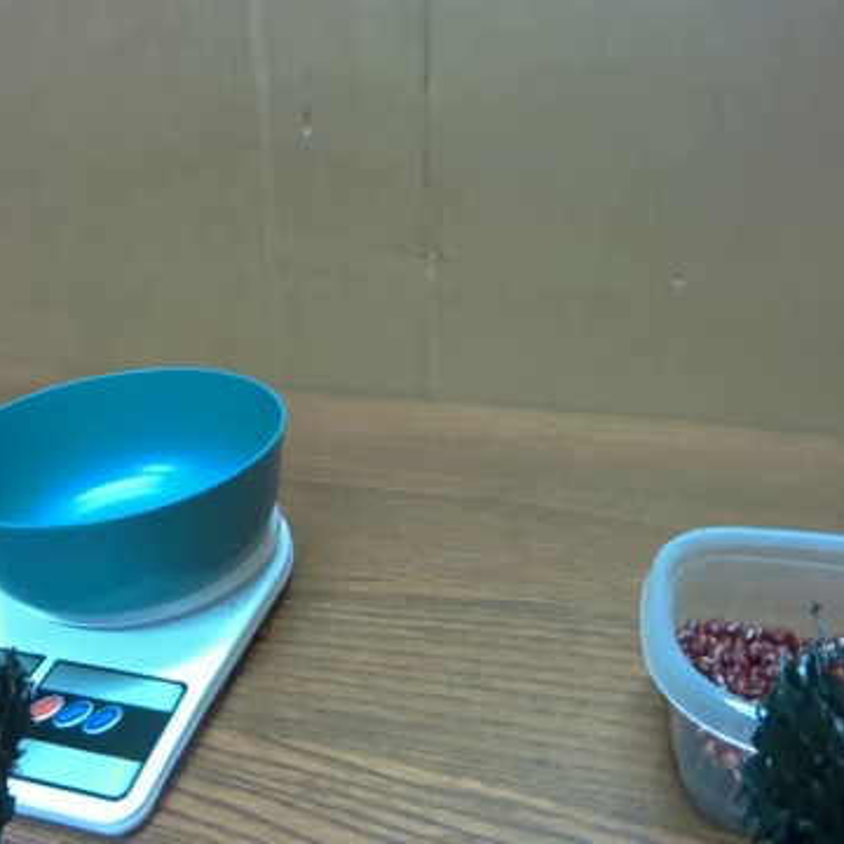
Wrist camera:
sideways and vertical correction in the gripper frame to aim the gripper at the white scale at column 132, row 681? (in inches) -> 4.6 left, then 6.7 down
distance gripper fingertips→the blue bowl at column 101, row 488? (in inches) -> 14.9
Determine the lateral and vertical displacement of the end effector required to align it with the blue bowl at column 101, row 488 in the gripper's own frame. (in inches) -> 6.8 left, then 5.7 down
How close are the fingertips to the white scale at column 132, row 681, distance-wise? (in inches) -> 10.8
